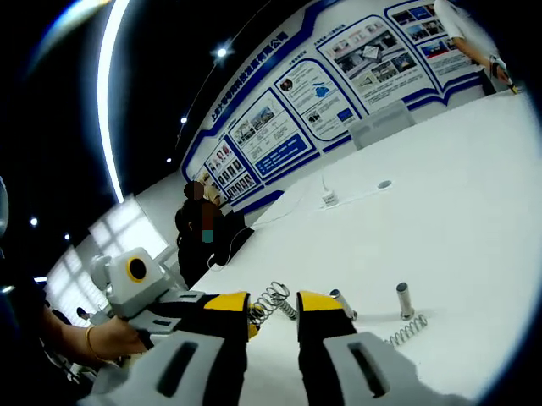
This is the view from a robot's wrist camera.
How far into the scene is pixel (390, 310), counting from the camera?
14.8 centimetres
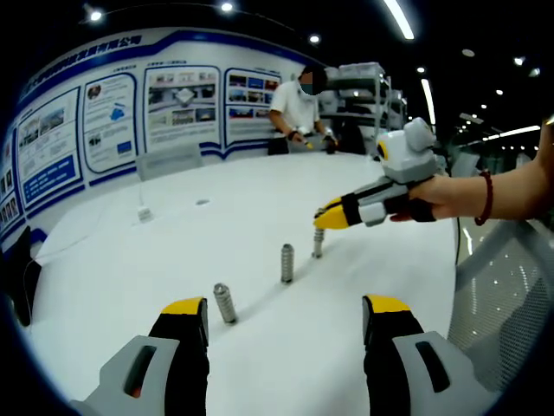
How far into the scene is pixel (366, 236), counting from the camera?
33.7 centimetres
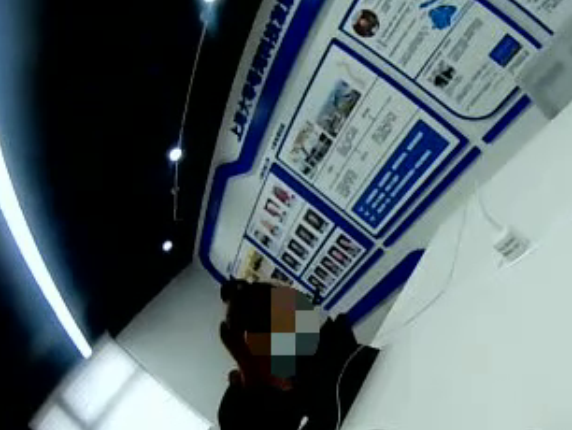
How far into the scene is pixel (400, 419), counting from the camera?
44.3 centimetres
